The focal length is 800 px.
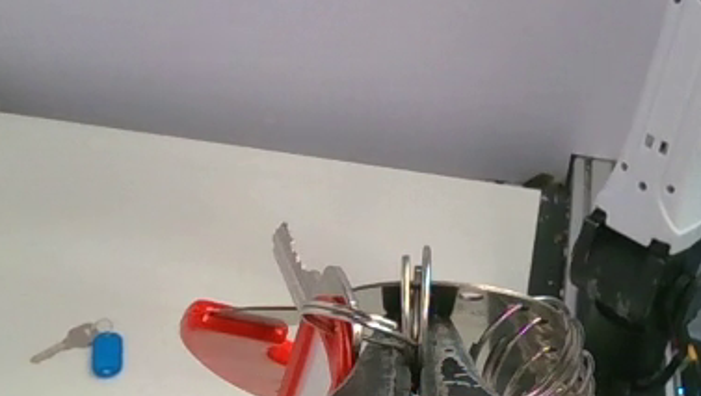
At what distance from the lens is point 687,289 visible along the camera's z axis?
0.508 metres

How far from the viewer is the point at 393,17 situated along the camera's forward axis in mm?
834

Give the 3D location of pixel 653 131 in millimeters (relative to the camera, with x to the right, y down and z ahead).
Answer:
(186, -41, 476)

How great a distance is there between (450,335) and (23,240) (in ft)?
2.298

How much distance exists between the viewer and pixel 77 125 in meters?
0.931

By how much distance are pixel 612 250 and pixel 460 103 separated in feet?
1.242

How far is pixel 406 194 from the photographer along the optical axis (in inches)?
32.15

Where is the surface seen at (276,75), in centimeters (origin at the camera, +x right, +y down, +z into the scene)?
(-7.9, -13.5, 90.6)

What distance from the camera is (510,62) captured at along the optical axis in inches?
32.59

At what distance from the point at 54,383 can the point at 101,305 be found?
3.39 inches

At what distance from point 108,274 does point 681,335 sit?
484 millimetres

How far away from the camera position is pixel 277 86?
2.997 feet

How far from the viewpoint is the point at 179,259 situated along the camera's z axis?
734 mm

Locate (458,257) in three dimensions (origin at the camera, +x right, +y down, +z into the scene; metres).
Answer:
(0.102, 0.055, 0.733)

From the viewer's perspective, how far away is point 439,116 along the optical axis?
0.883m

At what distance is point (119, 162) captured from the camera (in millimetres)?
867

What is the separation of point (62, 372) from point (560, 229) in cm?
46.0

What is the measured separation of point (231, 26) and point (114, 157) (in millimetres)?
187
